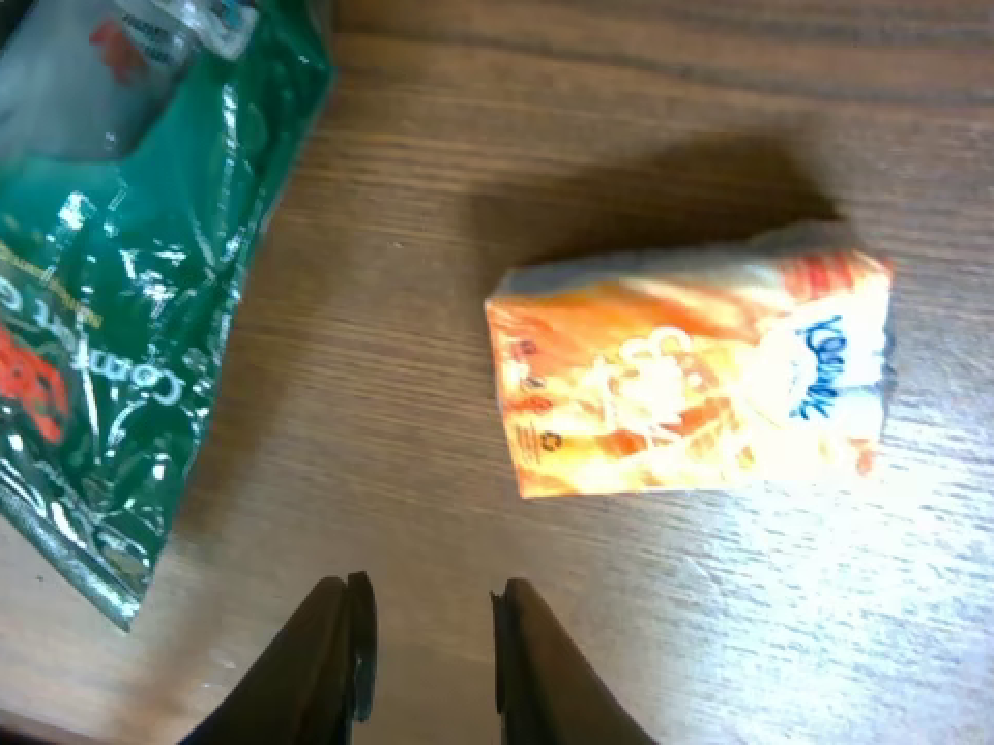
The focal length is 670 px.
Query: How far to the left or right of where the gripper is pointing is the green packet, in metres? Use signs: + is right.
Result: -0.079
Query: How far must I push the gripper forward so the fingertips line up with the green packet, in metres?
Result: 0.089
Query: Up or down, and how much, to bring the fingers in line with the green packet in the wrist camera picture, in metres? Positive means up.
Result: 0.057
